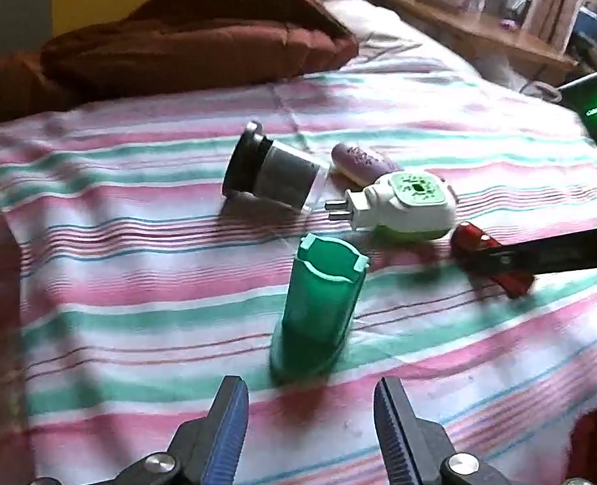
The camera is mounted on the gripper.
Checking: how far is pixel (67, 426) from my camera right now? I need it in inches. 6.2 inches.
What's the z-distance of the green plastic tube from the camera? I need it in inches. 7.3 inches.
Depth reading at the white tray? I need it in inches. There isn't a white tray in this view.
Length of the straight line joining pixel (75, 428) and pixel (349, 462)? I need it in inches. 5.2 inches.
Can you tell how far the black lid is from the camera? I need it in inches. 10.4 inches.
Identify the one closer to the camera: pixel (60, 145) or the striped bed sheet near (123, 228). The striped bed sheet near (123, 228).
